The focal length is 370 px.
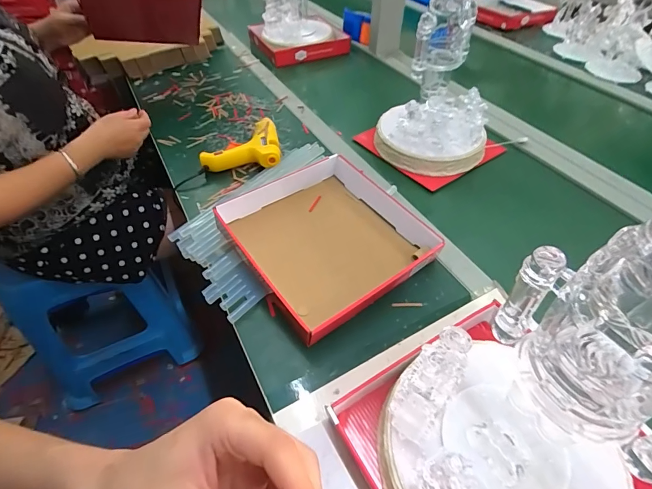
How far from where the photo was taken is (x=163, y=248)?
0.888 metres

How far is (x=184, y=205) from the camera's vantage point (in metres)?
0.651

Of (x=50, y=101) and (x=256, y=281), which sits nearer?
(x=256, y=281)

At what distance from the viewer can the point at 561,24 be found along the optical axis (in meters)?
1.190

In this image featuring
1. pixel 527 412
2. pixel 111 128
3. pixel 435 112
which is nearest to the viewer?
pixel 527 412

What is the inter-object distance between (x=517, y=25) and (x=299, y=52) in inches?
28.61

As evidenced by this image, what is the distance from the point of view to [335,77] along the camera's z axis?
1143mm

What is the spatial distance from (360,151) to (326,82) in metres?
0.495

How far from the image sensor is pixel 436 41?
60.1cm

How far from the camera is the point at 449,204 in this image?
0.680 metres

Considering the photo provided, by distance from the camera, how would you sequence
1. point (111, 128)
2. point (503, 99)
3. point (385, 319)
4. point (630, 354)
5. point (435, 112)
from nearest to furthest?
point (630, 354)
point (385, 319)
point (435, 112)
point (111, 128)
point (503, 99)

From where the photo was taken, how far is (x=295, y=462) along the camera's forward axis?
0.181 metres

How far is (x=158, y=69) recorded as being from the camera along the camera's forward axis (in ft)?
3.399

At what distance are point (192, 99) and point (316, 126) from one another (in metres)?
0.338

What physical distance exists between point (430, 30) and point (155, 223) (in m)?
0.667

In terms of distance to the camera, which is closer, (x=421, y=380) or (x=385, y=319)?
(x=421, y=380)

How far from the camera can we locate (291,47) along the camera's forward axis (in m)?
1.037

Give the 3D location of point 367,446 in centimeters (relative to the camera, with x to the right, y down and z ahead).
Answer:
(4.2, 20.2, 37.4)

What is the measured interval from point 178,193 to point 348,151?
1.040ft

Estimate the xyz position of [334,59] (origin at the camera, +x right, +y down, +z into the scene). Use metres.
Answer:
(0.024, -0.543, 1.095)

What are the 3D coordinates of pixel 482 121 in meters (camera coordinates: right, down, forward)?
(0.275, -0.217, 0.658)

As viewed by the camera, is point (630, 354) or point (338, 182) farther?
point (338, 182)

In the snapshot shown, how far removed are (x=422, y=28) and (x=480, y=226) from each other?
0.351 m
